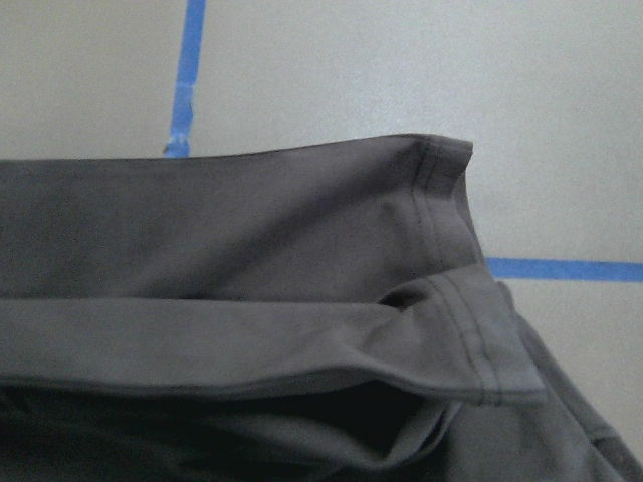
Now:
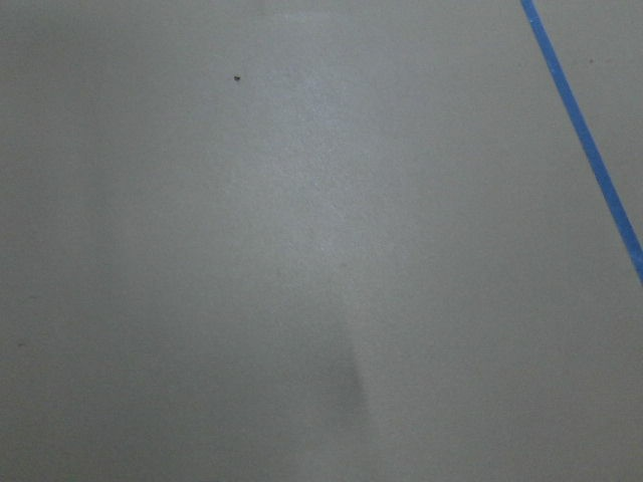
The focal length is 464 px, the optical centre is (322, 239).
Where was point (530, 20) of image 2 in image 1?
out of view
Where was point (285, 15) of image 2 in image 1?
out of view
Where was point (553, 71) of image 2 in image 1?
out of view
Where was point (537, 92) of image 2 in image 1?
out of view
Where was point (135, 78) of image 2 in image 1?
out of view
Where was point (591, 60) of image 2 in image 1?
out of view
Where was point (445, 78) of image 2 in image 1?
out of view
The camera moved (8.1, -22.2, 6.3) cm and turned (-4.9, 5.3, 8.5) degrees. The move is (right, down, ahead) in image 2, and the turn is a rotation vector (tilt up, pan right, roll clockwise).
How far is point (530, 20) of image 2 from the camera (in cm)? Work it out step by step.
Match in image 1: out of view, so can't triangulate
Depth ~ 33.7 cm
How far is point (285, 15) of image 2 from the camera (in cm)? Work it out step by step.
Match in image 1: out of view, so can't triangulate
Depth ~ 30.0 cm
